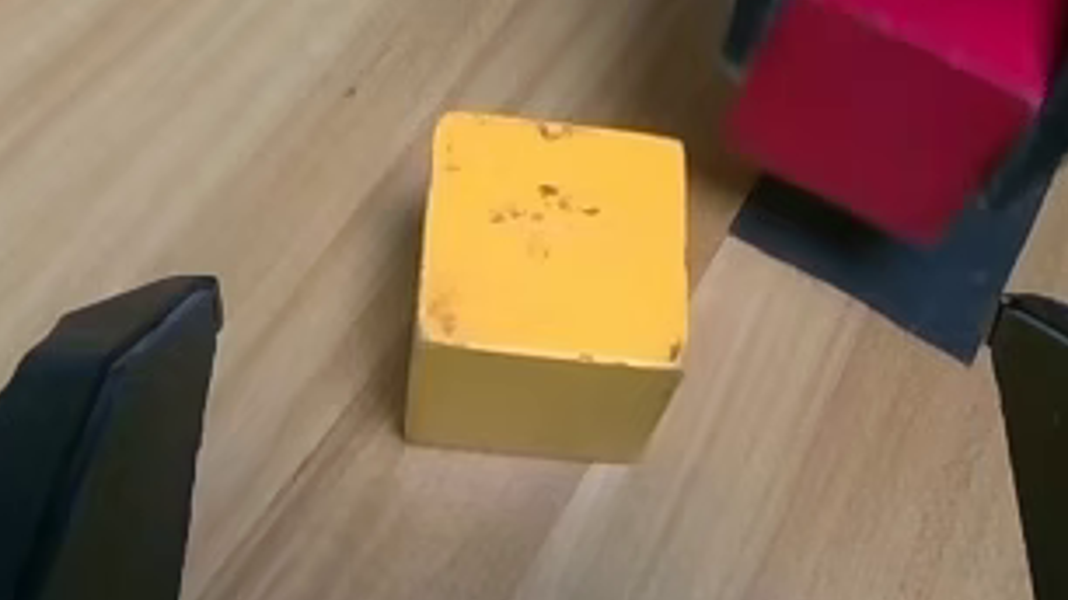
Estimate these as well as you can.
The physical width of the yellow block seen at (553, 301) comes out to thirty-eight millimetres.
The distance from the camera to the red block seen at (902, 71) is two hundred four millimetres.
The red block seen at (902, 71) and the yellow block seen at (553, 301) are sixty-three millimetres apart.
